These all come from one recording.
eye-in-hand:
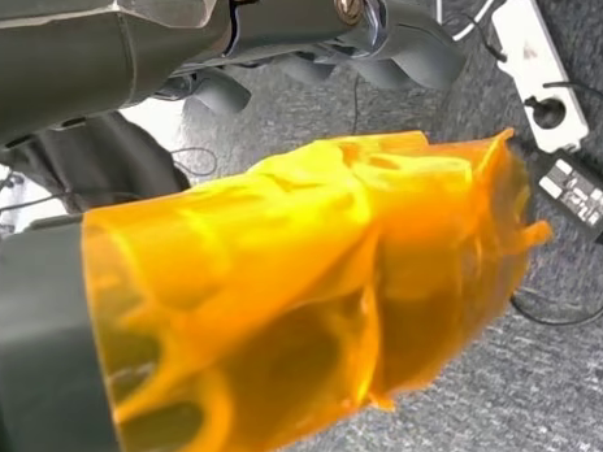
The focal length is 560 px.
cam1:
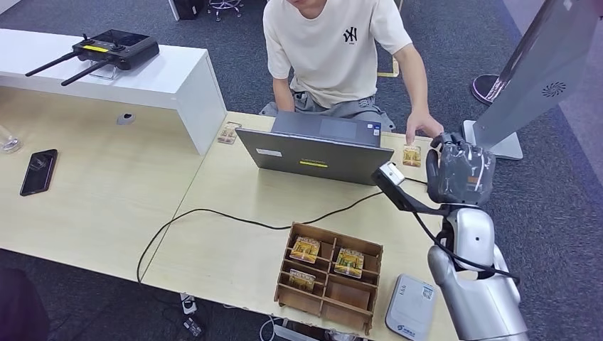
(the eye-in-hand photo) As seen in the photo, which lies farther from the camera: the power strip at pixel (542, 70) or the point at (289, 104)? It would be the point at (289, 104).
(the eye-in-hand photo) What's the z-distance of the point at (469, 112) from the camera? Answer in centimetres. Around 73 centimetres.
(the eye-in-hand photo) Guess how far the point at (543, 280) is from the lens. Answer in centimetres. Roughly 61 centimetres.
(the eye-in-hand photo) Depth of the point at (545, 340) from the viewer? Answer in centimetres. The point at (545, 340) sits about 59 centimetres away.
